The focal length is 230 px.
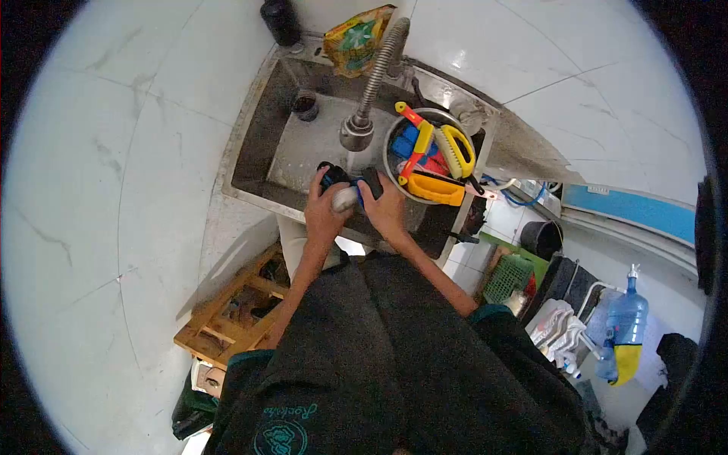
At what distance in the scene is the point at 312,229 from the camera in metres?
0.444

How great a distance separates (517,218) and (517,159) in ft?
2.200

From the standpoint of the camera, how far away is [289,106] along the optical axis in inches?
22.63

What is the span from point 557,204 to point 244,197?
1.668 meters

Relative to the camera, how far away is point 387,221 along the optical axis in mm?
413

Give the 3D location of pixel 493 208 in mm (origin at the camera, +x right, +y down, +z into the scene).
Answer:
(836, -166, 1263)

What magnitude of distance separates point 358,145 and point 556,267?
88.6cm

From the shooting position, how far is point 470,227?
124.4 cm

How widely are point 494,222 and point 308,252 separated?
1.274 m

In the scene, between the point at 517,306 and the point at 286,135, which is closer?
the point at 286,135

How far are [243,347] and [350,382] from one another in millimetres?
357

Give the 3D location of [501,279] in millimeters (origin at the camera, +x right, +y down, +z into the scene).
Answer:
(810, 249, 1127)

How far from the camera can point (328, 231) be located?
17.65 inches

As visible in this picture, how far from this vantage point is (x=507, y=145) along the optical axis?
0.674 metres

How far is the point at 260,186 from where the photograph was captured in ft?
2.068

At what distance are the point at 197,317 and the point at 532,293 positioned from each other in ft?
3.837

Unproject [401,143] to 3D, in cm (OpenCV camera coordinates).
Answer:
(9.4, -20.0, 47.2)

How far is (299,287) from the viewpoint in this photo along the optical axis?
0.418 m

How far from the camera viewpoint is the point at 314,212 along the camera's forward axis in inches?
17.43
